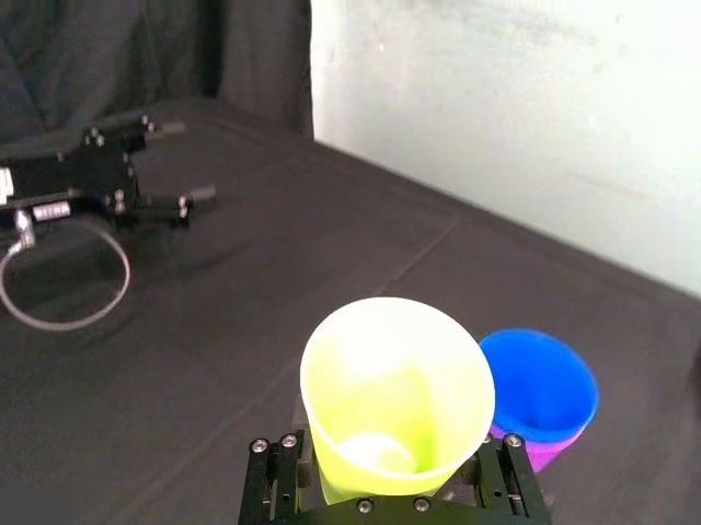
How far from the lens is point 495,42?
669mm

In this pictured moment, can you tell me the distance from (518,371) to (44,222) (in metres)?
0.335

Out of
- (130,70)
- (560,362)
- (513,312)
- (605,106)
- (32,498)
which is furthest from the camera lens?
(130,70)

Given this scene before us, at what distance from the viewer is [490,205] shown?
815 mm

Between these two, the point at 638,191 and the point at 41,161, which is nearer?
the point at 41,161

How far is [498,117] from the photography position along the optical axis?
0.722 meters

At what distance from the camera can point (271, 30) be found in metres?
0.781

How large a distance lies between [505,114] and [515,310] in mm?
449

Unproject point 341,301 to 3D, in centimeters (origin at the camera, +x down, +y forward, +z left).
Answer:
(2.9, 39.5, 1.3)

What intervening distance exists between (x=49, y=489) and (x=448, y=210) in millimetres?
440

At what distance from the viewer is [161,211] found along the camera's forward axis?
1.040ft

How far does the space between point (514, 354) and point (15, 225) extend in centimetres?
33.8

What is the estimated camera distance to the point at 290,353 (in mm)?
348

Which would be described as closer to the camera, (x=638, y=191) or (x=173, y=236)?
(x=173, y=236)

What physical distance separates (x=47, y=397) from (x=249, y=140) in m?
0.451

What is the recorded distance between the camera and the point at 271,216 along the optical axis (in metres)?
0.498

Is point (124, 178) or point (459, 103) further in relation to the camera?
point (459, 103)

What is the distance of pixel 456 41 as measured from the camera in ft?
2.334

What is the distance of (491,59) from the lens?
0.687m

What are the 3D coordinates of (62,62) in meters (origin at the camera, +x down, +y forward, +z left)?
(-0.313, 0.645, 0.441)

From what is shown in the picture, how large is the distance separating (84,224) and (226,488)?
35.5cm

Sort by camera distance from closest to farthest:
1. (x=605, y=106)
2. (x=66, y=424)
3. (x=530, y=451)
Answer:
(x=530, y=451), (x=66, y=424), (x=605, y=106)

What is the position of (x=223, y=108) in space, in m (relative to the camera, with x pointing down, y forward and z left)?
(-0.280, 0.746, 0.227)
